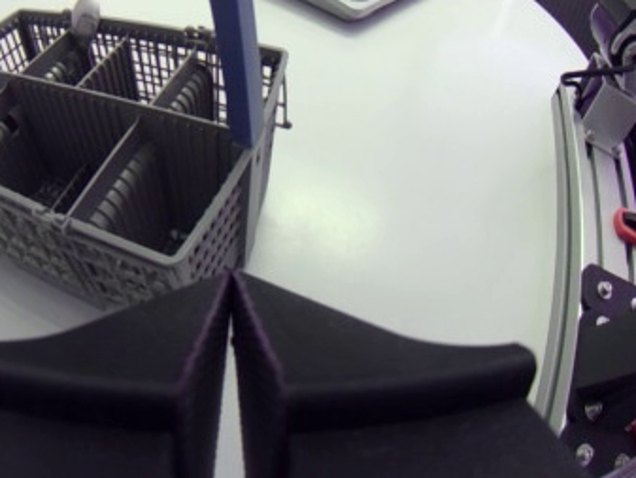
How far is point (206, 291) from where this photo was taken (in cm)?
8.7

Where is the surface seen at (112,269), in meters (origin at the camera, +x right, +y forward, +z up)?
(-0.088, 0.170, -0.015)

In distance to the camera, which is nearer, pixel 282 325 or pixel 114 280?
pixel 282 325

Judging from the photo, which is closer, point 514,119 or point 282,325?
point 282,325

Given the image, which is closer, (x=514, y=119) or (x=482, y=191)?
(x=482, y=191)

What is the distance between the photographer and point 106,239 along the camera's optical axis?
6.00 inches

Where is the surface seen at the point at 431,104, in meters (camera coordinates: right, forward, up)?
(0.120, 0.412, 0.131)

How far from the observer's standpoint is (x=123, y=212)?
0.629 ft

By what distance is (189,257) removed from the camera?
16.6cm

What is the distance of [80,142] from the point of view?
222 mm

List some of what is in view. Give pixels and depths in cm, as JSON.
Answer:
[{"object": "basket", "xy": [87, 144], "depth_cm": 22.2}]

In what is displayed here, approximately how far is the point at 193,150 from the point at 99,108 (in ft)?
0.192

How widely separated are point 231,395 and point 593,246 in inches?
11.37

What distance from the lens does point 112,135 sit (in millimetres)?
212

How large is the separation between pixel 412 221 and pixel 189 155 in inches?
7.31

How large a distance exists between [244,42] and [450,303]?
9.08 inches

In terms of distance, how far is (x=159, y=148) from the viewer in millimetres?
211

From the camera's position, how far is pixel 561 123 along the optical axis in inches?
16.14
